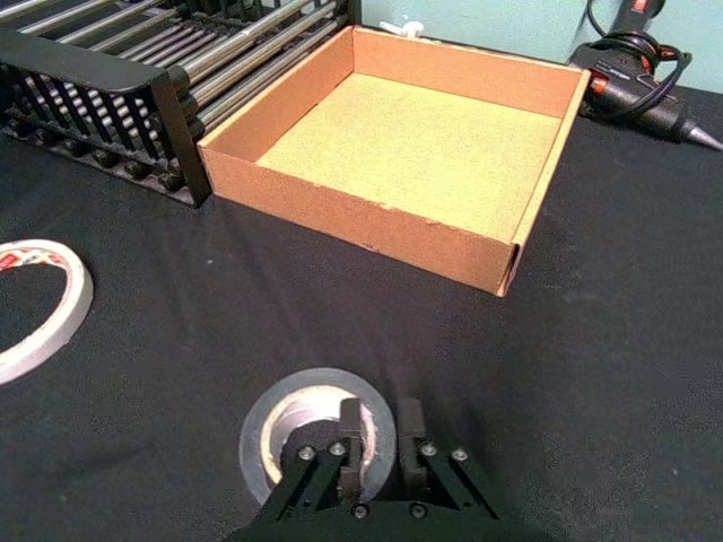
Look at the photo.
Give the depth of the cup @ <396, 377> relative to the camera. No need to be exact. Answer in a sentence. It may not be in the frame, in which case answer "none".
none
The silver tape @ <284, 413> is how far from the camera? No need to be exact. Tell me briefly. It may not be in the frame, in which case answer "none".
Approximately 18cm.
